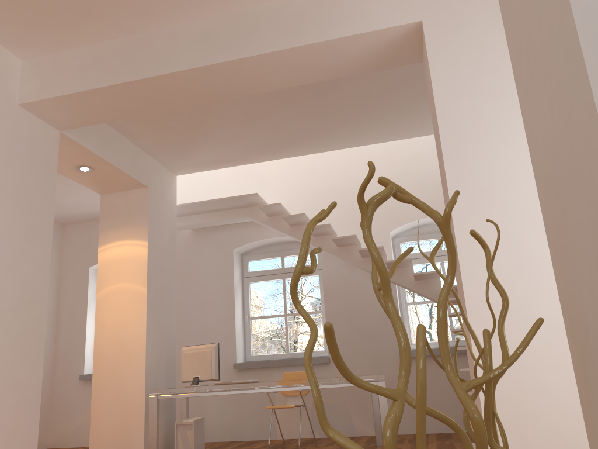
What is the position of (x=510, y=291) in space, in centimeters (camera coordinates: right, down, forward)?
(117, 37, 287)

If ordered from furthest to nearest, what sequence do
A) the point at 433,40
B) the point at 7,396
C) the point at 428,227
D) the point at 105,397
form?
the point at 428,227 → the point at 105,397 → the point at 7,396 → the point at 433,40

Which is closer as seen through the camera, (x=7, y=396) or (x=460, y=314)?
(x=7, y=396)

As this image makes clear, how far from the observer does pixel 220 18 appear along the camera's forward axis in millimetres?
3843

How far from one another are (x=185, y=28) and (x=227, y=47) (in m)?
0.41

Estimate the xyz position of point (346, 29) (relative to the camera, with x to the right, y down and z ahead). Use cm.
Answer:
(33, -134, 355)

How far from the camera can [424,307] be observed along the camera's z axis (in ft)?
28.9

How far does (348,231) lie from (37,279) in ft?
13.9

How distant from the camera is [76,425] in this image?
7.53 meters

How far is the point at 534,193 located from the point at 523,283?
20.8 inches

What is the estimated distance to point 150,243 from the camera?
231 inches

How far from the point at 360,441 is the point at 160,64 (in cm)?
471

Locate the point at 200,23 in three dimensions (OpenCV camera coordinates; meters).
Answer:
(-0.74, -1.50, 3.87)

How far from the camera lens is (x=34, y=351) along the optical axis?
3953 millimetres

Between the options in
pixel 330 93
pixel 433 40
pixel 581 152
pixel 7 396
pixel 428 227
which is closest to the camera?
pixel 581 152

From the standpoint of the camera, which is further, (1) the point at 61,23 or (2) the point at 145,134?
(2) the point at 145,134

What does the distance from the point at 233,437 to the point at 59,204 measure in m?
4.13

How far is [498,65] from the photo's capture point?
3.23 m

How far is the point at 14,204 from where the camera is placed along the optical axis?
3947 mm

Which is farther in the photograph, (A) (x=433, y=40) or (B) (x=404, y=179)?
(B) (x=404, y=179)

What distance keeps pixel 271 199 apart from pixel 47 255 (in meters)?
3.90

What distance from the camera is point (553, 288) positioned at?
282cm

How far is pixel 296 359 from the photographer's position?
6.92m
